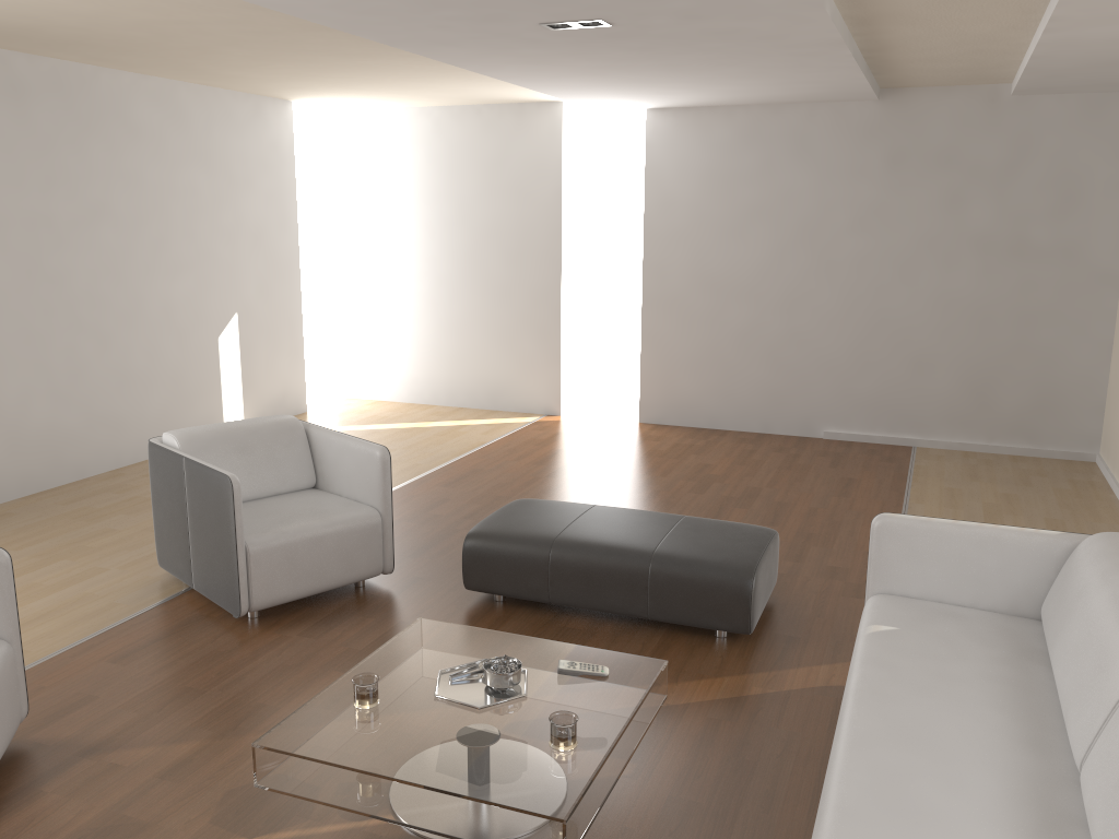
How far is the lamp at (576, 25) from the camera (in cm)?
426.5
